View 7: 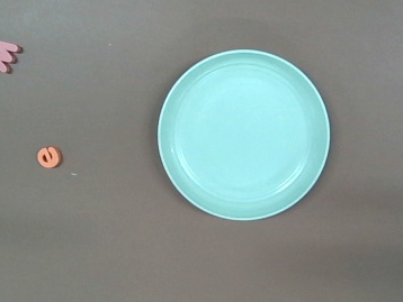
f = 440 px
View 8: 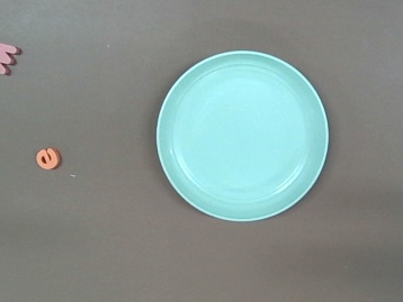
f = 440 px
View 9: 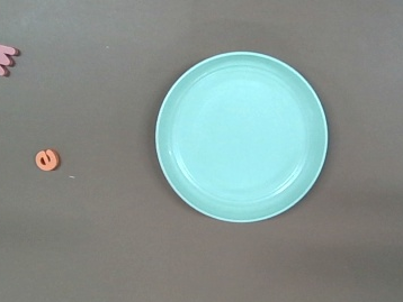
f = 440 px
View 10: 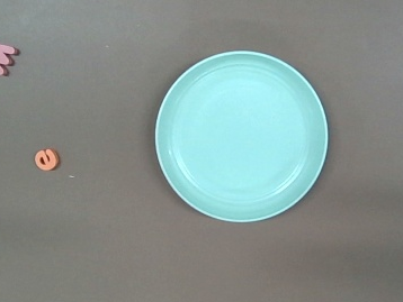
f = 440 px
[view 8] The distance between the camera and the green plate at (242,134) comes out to 52.2 centimetres.
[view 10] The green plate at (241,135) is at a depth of 52.1 centimetres.
